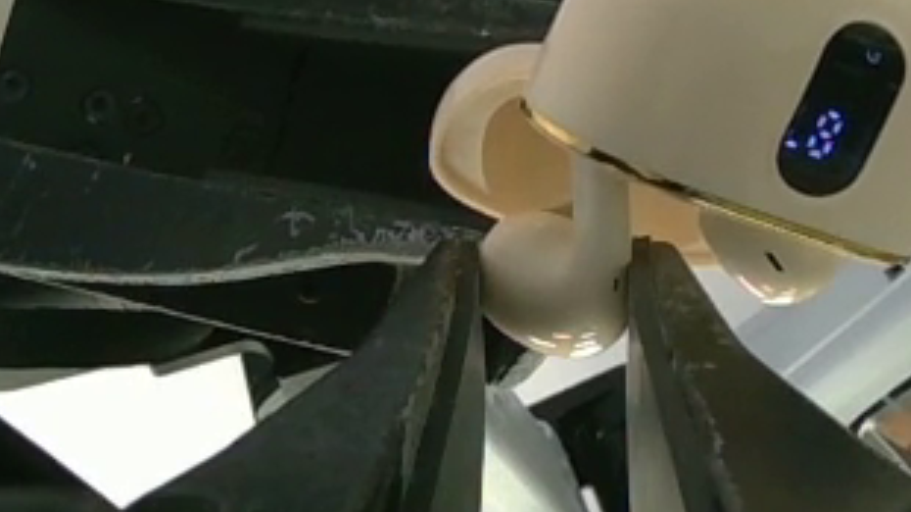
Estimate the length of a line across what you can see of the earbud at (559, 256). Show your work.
True size ≈ 1.6 cm
Edges: (483, 256), (630, 256)
Size in the image = 630 − 483 = 147 px
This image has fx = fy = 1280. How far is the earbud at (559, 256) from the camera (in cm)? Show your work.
Distance = focal length × true size ÷ size in the image = 1280 × 1.6 ÷ 147 = 13.9 cm
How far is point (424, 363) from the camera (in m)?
0.099
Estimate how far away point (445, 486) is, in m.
0.076
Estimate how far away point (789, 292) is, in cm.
14.6
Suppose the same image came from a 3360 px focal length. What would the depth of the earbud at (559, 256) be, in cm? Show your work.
Distance = focal length × true size ÷ size in the image = 3360 × 1.6 ÷ 147 = 36.6 cm
